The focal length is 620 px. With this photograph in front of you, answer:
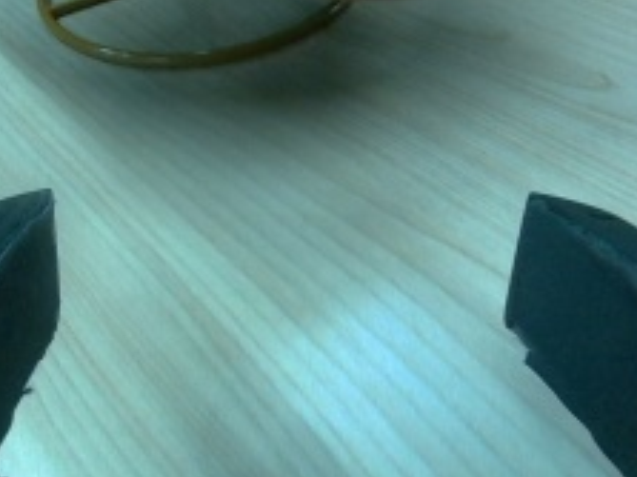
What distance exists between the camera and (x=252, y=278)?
0.599 feet

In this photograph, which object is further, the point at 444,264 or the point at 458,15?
the point at 458,15

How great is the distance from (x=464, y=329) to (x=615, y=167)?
8.2cm

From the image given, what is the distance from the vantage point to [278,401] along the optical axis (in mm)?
160

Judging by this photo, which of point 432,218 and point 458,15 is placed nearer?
point 432,218

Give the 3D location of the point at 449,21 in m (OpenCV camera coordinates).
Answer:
(0.054, -0.091, 0.265)

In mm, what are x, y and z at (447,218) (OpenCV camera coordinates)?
(39, -6, 199)

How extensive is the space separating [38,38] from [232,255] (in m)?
0.157

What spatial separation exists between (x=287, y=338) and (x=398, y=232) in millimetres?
49

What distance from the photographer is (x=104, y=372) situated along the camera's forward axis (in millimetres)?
162

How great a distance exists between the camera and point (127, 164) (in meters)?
0.211

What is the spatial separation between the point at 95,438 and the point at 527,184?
15.0 cm

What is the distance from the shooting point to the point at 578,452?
156mm

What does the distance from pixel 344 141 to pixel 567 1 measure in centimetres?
12.7

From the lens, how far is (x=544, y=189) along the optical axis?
0.678 feet

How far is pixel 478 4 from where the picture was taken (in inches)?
10.72

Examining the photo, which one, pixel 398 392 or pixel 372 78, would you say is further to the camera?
pixel 372 78

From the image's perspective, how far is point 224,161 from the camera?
21.3 centimetres

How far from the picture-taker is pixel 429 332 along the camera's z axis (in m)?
0.174

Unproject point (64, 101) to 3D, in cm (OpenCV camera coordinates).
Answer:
(-10.1, -5.5, 23.3)

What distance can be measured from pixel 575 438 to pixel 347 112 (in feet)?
0.416
